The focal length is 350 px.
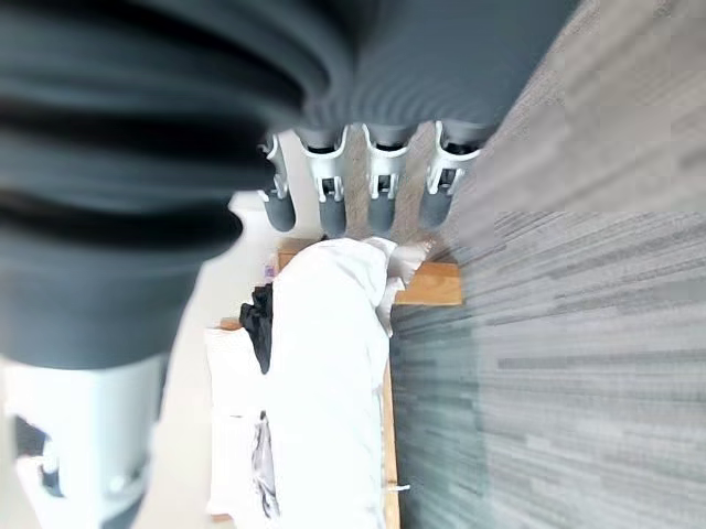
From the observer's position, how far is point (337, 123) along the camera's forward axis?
8.6 cm

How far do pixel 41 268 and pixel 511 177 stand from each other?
112.7 centimetres

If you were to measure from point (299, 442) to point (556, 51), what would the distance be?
1.19 meters

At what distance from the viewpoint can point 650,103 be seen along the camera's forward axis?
26.65 inches

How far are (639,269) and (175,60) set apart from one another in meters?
0.91

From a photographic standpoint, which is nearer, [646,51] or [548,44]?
[548,44]

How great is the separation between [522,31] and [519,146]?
1.08 meters

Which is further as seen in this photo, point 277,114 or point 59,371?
point 59,371

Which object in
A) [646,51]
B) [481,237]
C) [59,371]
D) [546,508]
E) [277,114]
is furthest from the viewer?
[481,237]

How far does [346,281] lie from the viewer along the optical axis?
987 millimetres

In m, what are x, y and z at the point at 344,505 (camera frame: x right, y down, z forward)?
(0.021, 0.561, 0.875)

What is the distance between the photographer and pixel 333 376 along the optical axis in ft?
3.07

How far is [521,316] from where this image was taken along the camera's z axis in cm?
97.5

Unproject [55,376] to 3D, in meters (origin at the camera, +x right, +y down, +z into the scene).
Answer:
(-0.106, 0.036, 0.132)

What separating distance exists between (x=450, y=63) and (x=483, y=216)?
115.0cm

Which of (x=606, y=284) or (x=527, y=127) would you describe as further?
(x=527, y=127)

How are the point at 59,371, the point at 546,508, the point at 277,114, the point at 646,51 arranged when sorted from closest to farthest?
the point at 277,114
the point at 59,371
the point at 646,51
the point at 546,508

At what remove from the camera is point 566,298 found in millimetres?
849

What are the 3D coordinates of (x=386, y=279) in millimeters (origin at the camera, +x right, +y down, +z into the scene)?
(147, -6, 1017)

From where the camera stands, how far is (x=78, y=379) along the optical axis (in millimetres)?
137

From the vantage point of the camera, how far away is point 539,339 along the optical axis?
0.92 metres

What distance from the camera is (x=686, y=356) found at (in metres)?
0.63

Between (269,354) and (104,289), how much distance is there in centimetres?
96.4
